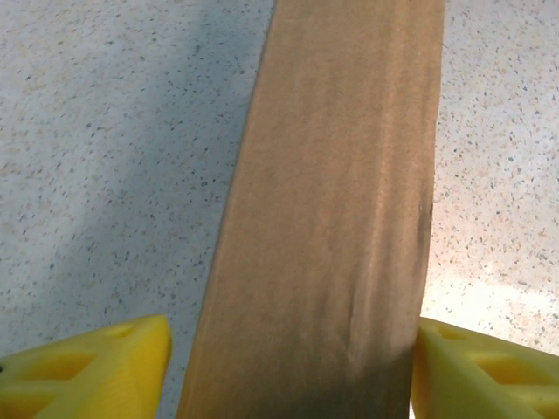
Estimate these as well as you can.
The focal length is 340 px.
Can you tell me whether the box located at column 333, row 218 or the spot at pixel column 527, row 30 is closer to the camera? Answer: The box located at column 333, row 218
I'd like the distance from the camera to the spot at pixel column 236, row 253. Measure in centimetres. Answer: Around 8.4cm
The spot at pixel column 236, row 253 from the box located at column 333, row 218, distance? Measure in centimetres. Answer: Around 2.6cm
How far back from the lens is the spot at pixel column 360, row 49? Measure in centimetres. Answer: Around 9.8cm
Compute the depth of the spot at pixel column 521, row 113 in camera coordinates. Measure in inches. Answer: Around 10.8in
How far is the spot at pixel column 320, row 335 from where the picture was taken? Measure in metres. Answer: Around 0.078m
